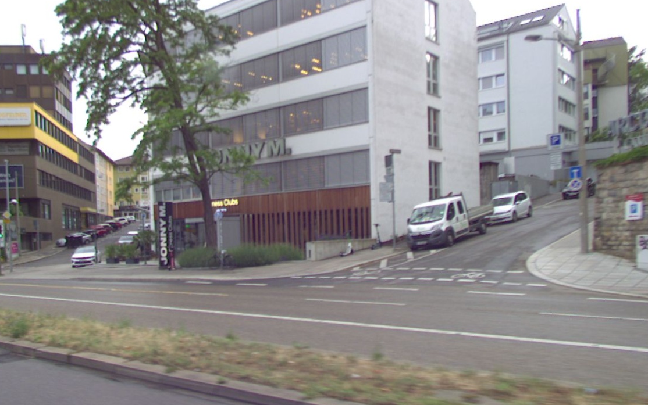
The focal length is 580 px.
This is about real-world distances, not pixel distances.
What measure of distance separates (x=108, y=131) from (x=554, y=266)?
2589 cm

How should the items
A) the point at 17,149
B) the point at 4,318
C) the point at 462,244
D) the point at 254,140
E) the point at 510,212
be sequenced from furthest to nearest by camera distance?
the point at 17,149, the point at 254,140, the point at 510,212, the point at 462,244, the point at 4,318

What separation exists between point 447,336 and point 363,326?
1.63 m

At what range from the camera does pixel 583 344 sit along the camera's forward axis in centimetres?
826

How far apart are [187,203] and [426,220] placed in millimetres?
19705

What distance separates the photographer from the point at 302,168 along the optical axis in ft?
115

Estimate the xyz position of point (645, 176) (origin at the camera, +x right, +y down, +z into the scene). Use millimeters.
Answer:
(10111, -740, 19688)

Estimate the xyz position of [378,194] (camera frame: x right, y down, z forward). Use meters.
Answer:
(2.90, -0.38, 32.15)

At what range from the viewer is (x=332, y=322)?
10792 millimetres

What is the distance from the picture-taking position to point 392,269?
22937mm

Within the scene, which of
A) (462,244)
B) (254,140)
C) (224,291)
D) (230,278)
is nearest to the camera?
(224,291)

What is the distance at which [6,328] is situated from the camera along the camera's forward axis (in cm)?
941

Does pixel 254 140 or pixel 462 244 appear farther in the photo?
pixel 254 140

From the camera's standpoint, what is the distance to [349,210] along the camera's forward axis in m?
32.9

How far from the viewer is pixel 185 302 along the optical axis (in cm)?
1561

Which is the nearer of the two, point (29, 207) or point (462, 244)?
point (462, 244)

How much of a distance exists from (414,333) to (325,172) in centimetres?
2512

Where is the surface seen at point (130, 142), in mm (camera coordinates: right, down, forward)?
(-8876, -2685, 26036)

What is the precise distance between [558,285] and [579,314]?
574 centimetres

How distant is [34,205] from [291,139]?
4502 cm

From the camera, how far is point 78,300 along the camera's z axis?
55.3 ft

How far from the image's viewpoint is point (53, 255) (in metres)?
60.7

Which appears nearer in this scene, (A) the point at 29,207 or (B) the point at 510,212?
(B) the point at 510,212
